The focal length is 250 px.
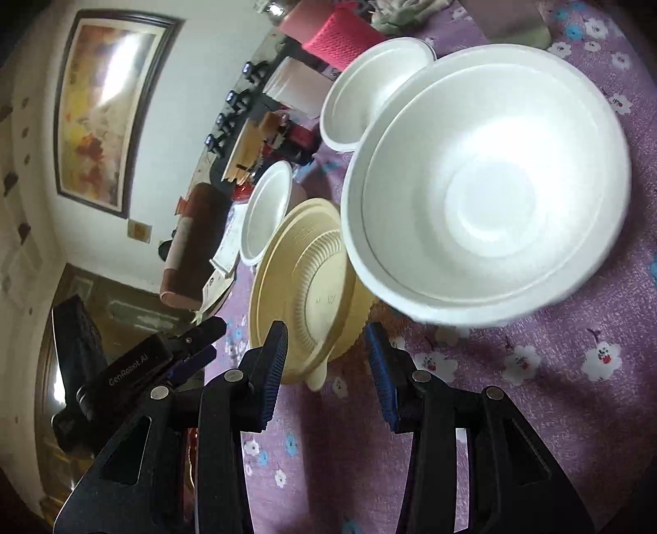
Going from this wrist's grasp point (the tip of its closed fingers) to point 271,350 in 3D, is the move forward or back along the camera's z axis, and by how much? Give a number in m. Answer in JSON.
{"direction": "back", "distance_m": 0.032}

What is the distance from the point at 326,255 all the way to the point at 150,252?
2981 mm

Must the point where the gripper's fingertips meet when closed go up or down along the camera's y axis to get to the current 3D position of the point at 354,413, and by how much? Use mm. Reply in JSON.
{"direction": "down", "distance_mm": 68}

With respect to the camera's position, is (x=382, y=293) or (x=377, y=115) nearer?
(x=382, y=293)

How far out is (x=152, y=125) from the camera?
4.269 feet

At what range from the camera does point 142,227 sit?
82.88 inches

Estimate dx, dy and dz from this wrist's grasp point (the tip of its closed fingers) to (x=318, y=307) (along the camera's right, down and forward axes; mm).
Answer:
(-6, -1, 102)

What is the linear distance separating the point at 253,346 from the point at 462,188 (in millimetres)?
214

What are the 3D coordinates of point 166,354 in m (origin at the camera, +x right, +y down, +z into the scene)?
(-0.100, 0.055, 0.131)

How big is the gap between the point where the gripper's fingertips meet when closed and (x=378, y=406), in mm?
66

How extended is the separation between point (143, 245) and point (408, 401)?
3.055m

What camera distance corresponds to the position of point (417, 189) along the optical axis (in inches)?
5.93

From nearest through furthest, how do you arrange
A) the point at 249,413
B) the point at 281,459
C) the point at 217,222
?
the point at 249,413, the point at 281,459, the point at 217,222

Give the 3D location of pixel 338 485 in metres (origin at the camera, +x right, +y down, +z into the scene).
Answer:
(0.011, 0.169, 0.143)

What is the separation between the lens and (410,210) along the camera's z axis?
5.81 inches

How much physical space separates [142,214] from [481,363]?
268.8 cm

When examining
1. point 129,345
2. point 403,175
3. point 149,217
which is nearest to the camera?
point 403,175

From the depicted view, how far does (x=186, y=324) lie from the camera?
10.119 feet

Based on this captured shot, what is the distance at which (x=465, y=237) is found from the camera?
131mm

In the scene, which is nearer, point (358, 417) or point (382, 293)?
point (382, 293)

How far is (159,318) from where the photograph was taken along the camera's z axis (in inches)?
112.87

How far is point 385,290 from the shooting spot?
0.102m

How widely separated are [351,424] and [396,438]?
0.042 metres

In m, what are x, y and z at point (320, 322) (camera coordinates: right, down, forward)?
(-0.003, 0.048, 0.222)

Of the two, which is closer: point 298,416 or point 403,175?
point 403,175

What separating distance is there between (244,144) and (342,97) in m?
0.279

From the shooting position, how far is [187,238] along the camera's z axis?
4.868 feet
